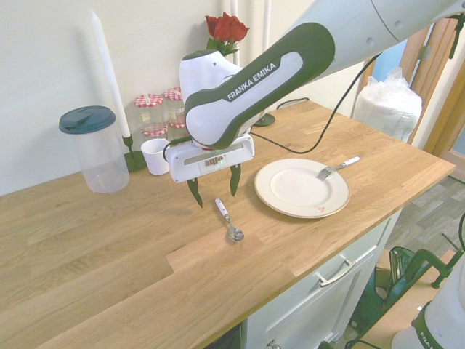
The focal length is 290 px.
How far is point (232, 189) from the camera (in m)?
0.719
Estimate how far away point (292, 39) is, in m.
0.334
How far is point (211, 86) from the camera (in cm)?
45.5
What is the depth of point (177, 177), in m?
0.615
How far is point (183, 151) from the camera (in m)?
0.591
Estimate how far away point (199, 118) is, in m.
0.430
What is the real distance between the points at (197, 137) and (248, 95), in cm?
11.1
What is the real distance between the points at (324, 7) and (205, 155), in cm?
36.8
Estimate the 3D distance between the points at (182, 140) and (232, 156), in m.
0.123
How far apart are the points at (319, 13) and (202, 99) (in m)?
0.188
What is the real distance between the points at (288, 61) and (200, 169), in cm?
34.0
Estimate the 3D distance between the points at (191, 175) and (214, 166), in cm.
5.6
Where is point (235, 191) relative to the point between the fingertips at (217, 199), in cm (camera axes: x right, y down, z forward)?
4.6, -2.0, -0.2
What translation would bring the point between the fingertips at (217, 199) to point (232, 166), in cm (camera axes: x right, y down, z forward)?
3.7, -8.3, -4.8
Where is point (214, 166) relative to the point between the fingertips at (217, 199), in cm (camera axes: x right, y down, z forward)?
-0.3, -8.0, -7.7
